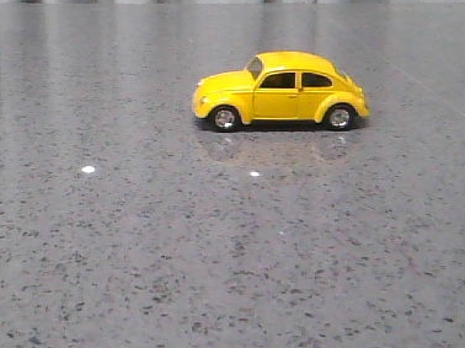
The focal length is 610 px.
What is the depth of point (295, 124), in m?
0.360
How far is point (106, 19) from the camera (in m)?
0.867
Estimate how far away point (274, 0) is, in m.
0.782
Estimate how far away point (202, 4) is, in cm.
76.9
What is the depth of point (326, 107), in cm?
35.6
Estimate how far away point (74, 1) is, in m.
0.782
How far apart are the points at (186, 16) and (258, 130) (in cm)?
46.6
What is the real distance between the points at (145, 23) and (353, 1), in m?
0.265
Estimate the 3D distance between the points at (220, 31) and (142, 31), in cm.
10.0
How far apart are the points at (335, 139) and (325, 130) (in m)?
0.008
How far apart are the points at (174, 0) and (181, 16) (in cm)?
2.7
